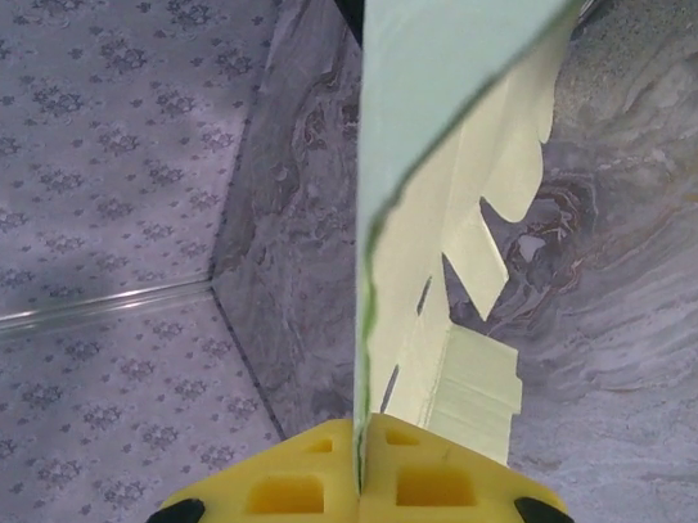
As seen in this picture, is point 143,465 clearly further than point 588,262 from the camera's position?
Yes

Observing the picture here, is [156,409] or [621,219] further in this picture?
[156,409]

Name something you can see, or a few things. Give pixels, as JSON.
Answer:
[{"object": "paper box", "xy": [456, 126]}]

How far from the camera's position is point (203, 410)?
2.573ft

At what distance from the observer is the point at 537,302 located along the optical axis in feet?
1.200

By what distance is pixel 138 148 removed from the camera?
0.646 metres

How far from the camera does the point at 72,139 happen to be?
23.32 inches

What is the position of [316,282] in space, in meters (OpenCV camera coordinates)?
(-0.039, 0.025, 0.610)

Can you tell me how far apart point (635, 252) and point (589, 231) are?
0.032m

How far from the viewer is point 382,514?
0.061 m

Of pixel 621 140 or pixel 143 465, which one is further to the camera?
pixel 143 465

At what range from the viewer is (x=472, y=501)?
6.5cm

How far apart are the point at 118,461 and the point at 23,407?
0.152 m

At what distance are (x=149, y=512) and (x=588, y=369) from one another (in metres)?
0.596

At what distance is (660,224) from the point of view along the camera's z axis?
11.37 inches

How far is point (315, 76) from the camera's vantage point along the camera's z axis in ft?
1.771

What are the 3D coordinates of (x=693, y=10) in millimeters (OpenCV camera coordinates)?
(181, -132, 257)

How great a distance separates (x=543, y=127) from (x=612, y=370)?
168mm
